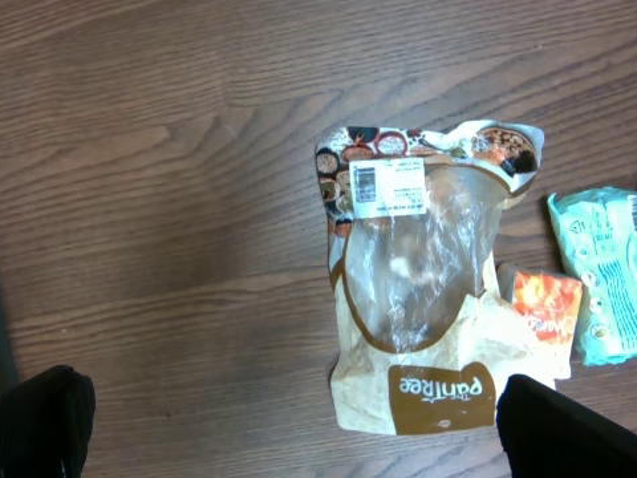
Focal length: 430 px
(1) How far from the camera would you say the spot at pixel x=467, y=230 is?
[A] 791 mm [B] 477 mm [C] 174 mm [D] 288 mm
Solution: D
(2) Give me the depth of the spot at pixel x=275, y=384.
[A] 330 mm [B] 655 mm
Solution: A
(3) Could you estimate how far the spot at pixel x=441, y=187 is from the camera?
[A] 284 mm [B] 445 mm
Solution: A
